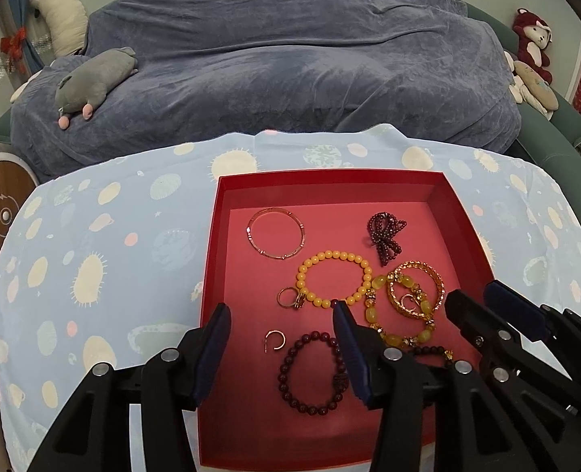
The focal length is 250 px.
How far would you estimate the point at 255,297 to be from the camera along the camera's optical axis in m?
0.210

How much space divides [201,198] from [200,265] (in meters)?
0.090

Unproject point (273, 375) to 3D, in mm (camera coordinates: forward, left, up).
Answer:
(173, 13, -109)

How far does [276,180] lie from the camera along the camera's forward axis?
238 mm

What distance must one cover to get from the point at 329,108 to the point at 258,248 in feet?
2.033

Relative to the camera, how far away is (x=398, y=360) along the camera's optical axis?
0.071 m

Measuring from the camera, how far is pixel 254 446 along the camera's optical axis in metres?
0.137

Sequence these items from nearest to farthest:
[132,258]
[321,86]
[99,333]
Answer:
1. [99,333]
2. [132,258]
3. [321,86]

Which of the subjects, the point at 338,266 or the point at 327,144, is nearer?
the point at 338,266

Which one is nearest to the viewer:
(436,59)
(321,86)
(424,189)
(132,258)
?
(132,258)

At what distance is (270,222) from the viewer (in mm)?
255

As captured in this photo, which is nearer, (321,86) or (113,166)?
(113,166)

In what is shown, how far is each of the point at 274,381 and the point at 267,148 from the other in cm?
28.2

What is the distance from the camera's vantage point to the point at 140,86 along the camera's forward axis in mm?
657

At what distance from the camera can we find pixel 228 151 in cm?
32.5

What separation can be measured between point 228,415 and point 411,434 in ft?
0.533

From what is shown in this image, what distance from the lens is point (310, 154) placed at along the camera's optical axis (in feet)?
1.051

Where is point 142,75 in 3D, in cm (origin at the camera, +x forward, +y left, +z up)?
(74.1, 60.9, 67.9)

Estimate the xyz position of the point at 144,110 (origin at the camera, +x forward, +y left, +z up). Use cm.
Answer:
(62.5, 46.3, 40.6)

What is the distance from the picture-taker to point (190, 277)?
0.727 ft

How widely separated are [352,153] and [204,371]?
32.0 cm

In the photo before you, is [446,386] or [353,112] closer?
[446,386]

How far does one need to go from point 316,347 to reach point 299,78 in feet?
2.372
